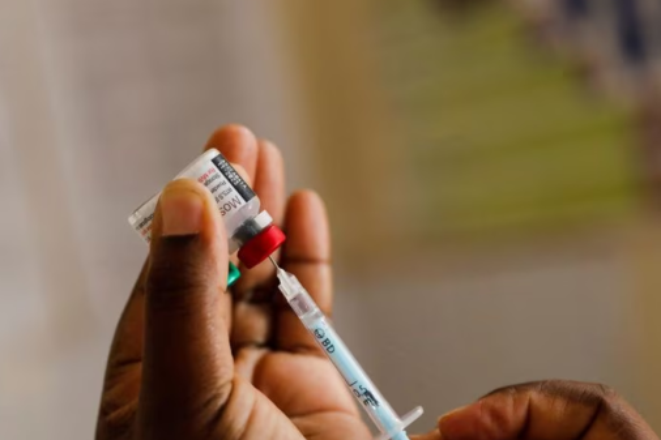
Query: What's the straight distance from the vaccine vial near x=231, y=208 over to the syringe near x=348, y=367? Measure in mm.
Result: 60
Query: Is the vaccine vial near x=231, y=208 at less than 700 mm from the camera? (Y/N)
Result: Y.
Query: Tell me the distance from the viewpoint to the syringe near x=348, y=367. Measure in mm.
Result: 375
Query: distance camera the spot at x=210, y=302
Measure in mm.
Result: 323
